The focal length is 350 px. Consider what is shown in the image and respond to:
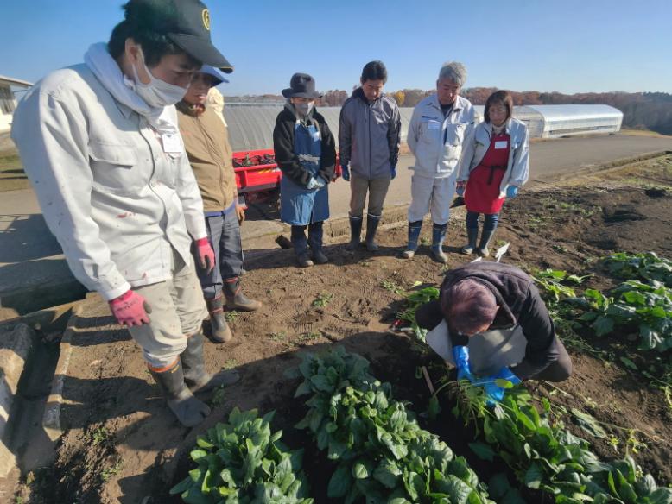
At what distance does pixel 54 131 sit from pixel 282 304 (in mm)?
2486

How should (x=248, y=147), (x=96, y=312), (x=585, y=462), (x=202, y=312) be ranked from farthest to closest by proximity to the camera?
1. (x=248, y=147)
2. (x=96, y=312)
3. (x=202, y=312)
4. (x=585, y=462)

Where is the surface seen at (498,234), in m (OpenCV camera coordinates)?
(2.49, -0.27, 5.32)

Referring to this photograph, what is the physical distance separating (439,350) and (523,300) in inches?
26.6

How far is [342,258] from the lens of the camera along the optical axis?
4.46 meters

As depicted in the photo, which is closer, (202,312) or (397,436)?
(397,436)

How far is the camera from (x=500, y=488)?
184cm

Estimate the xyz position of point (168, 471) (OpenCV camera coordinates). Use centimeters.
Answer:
(-97, 127, 202)

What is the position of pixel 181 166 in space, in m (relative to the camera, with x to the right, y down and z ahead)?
(-0.93, -0.51, 2.09)

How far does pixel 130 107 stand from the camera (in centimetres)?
156

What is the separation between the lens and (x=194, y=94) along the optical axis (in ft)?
7.63

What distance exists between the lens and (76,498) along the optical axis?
1.96m

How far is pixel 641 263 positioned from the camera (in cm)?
395

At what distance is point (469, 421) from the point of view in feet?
7.22

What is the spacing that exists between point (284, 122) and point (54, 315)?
9.64 feet

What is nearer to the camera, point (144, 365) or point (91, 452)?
point (91, 452)

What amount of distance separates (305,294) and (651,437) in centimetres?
286

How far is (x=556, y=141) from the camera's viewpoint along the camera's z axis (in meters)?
18.8

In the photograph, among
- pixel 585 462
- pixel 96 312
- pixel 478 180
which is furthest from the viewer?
pixel 478 180

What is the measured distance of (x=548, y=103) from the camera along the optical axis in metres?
36.1

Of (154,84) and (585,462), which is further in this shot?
(585,462)

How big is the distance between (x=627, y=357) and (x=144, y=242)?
143 inches

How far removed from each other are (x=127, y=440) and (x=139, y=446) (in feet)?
0.35
